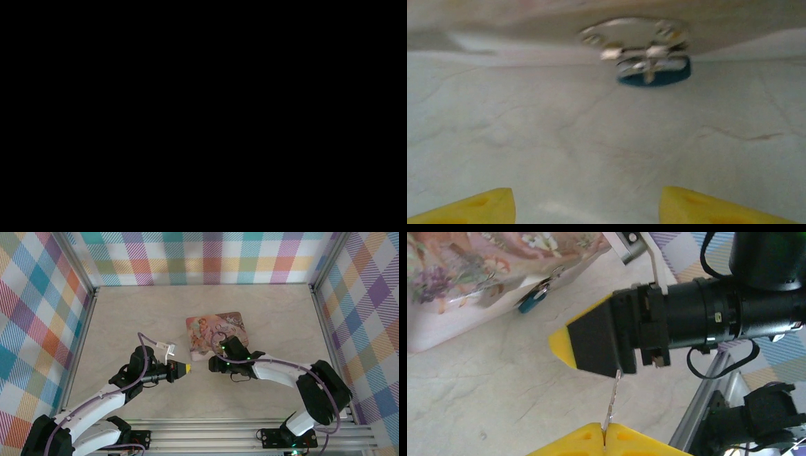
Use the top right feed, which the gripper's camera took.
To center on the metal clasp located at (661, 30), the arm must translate right.
